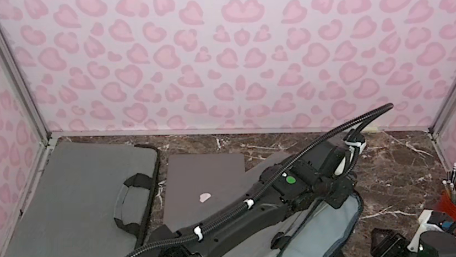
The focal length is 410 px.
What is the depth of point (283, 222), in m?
0.668
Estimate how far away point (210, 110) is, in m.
1.225
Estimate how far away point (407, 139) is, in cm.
121.5
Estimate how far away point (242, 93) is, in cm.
117.4
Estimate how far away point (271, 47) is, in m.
1.063
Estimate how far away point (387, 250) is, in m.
0.761
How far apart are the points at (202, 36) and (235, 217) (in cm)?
59.7
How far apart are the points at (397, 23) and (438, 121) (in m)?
0.377
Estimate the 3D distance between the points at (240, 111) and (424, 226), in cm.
62.2
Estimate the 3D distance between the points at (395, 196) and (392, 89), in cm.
30.7
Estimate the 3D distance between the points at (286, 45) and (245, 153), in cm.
31.6
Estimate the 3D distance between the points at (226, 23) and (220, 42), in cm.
5.2
